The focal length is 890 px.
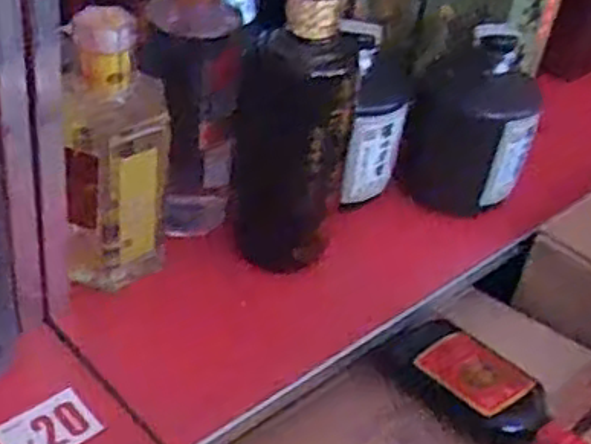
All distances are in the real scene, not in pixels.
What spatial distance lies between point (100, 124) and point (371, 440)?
0.299 meters

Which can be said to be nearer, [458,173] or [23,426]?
[23,426]

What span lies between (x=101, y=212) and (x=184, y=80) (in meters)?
0.114

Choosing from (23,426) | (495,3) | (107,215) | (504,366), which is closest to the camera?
(23,426)

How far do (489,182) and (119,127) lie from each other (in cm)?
32.3

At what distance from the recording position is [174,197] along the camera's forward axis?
0.675 metres

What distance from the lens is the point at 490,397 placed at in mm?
645

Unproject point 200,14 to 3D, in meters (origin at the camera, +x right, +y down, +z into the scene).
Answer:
(-0.065, -0.143, 0.610)

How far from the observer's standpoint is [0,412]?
563 mm

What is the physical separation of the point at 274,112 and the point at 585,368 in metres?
0.316

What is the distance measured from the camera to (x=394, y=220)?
2.620 ft

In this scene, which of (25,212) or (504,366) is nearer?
(25,212)

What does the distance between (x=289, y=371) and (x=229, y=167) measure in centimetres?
24.9

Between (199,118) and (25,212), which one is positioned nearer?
(25,212)

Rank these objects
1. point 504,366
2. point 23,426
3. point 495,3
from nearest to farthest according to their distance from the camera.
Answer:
point 23,426, point 504,366, point 495,3

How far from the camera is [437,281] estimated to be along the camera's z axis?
2.606 feet

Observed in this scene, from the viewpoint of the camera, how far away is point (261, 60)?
61.1 cm

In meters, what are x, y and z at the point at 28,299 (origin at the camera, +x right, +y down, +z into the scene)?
(-0.176, 0.051, 0.580)

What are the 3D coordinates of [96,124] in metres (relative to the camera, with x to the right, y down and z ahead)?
(-0.129, -0.064, 0.573)

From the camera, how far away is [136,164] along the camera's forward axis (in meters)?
0.596

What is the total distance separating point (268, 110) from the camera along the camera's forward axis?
0.625 m

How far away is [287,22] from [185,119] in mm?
112

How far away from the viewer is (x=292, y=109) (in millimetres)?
616
